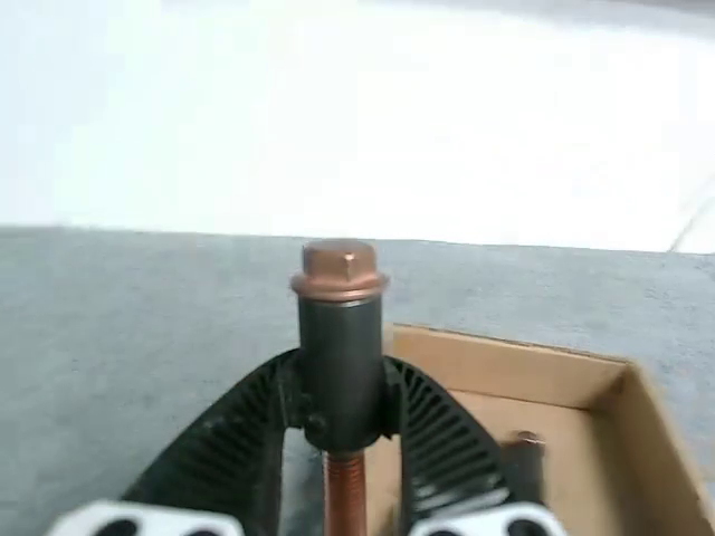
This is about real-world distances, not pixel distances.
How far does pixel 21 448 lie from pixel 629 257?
0.50 metres

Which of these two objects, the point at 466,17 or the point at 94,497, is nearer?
the point at 94,497

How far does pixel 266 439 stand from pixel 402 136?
372 mm

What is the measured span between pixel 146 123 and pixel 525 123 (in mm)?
317

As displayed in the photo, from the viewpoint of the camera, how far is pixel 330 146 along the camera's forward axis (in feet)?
1.41

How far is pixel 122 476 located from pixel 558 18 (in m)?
0.43

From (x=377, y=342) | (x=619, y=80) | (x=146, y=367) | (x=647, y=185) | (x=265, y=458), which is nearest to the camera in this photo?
(x=265, y=458)

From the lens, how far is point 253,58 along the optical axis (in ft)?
1.29

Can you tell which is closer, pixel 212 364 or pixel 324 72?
pixel 212 364

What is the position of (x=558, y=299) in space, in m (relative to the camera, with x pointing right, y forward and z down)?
(0.154, 0.414, 0.026)

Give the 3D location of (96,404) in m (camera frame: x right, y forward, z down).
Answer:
(-0.146, 0.270, 0.073)

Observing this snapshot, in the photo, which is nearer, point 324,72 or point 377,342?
point 377,342

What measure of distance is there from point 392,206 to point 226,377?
0.759 ft

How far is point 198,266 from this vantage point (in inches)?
15.79

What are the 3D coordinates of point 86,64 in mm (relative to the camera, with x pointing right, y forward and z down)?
(-215, 381, -154)

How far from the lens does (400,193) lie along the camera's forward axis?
0.46 meters

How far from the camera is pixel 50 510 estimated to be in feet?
0.71

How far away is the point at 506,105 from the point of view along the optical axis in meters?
0.43

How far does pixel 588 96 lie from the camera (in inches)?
17.14

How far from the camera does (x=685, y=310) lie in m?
0.42

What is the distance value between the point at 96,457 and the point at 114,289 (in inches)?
6.00

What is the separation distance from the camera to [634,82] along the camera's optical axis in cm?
43.4

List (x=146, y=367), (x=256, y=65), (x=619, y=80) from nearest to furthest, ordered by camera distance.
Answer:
(x=146, y=367) → (x=256, y=65) → (x=619, y=80)
